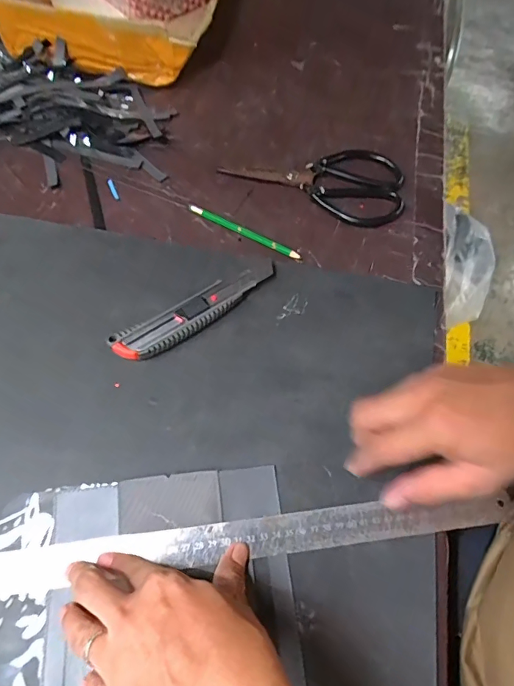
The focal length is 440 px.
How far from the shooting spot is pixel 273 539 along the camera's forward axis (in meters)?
0.338

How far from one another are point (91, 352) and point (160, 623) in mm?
242

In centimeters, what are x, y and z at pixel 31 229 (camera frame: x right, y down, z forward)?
(-23.8, -11.9, 46.2)

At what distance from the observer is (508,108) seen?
1964 mm

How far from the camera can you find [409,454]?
29.1 centimetres

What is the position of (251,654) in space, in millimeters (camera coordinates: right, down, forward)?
(-3, 156, 220)

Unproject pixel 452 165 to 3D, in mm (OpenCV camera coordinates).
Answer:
(767, -696, 1720)

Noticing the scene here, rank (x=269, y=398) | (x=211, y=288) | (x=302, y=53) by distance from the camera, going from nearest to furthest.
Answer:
(x=269, y=398)
(x=211, y=288)
(x=302, y=53)

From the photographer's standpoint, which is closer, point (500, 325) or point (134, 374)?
point (134, 374)

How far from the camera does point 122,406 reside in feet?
1.255

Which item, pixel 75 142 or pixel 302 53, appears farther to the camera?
pixel 302 53

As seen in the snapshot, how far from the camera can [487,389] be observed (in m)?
0.285

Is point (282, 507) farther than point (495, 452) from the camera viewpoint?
Yes

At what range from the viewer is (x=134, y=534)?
338 millimetres

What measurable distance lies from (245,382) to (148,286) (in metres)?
0.142

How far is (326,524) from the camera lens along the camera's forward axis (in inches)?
13.51

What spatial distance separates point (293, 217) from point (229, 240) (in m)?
0.080

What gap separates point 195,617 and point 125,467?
148 mm

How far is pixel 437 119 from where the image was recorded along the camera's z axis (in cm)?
58.4

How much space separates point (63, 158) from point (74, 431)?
34.2 centimetres

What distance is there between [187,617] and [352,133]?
543 millimetres

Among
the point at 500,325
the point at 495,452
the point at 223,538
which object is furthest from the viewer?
the point at 500,325

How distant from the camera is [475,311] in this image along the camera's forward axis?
48.64 inches
